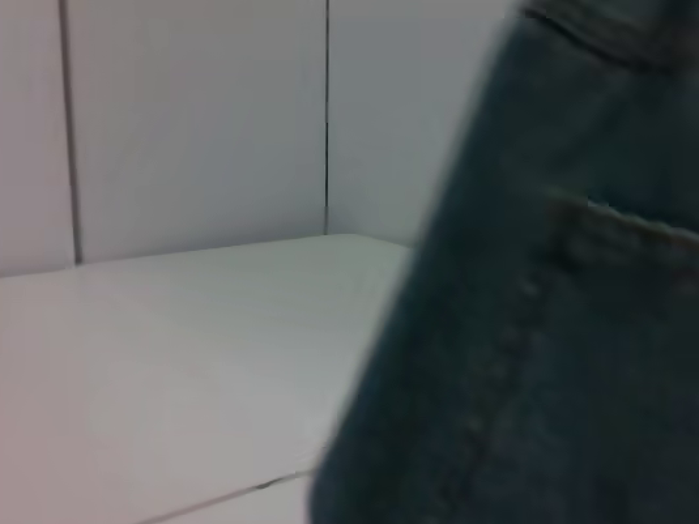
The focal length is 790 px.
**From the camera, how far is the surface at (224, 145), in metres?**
1.046

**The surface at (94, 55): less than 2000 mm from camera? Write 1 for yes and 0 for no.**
1

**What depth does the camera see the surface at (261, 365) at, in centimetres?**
60.0

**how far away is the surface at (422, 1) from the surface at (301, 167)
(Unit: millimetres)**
285

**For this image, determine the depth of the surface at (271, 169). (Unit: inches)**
43.4

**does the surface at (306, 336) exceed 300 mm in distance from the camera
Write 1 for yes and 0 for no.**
1

